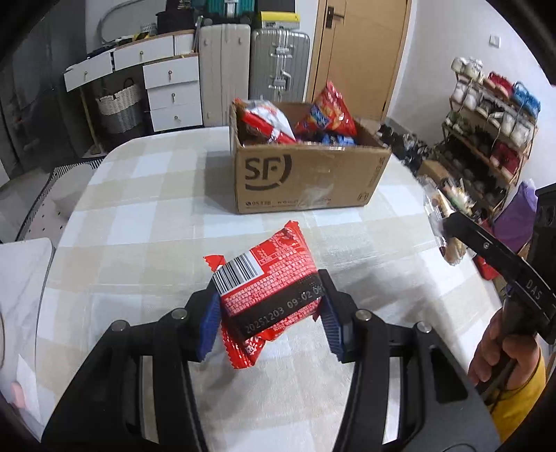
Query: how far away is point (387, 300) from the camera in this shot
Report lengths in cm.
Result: ~25.2 centimeters
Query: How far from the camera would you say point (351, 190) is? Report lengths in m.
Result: ~0.335 meters
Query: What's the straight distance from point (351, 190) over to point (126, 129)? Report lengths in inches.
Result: ~71.1 inches
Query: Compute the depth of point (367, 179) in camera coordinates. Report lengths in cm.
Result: ~32.1 centimeters
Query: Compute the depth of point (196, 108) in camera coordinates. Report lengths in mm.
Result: ~1462 millimeters
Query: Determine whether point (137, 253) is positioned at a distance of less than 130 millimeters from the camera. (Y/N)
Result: N
